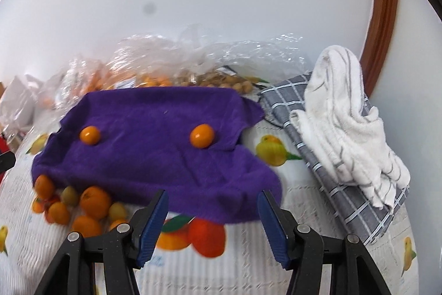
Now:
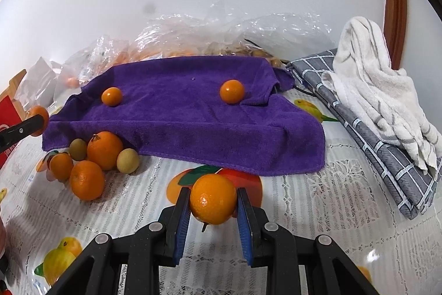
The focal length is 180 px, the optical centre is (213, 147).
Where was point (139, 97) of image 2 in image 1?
[116, 134]
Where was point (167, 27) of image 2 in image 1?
[140, 50]
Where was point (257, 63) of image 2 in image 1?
[227, 96]
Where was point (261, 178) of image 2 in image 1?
[225, 225]
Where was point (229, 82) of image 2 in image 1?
[199, 127]
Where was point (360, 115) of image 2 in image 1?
[321, 160]
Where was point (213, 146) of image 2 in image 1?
[185, 203]
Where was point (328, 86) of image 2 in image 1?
[295, 125]
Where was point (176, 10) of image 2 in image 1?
[149, 28]
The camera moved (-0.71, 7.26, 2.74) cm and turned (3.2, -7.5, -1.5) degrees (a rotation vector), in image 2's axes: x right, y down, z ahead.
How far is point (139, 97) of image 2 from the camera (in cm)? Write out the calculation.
Match in image 1: (116, 134)
Lens distortion: too large to triangulate
Depth ≈ 27.0 cm
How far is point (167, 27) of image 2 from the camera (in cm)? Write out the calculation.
Match in image 1: (140, 50)
Lens distortion: too large to triangulate
Depth ≈ 33.9 cm
